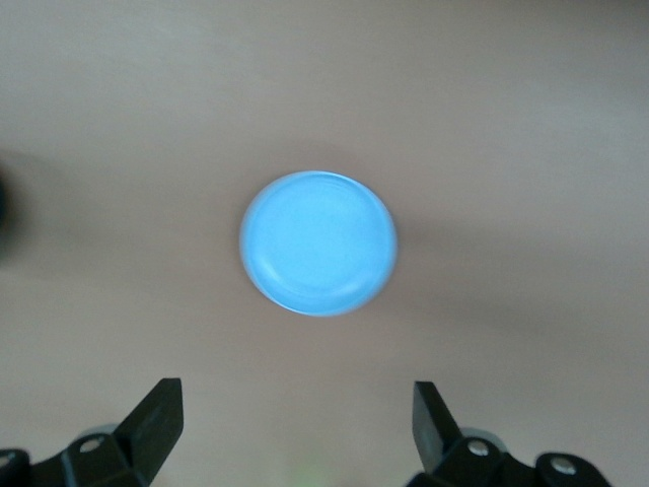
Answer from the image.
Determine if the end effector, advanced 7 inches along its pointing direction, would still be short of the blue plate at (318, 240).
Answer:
Yes.
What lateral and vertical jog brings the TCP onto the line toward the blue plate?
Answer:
Before approaching the blue plate, the arm must first move 0.1 inches right and 0.9 inches up.
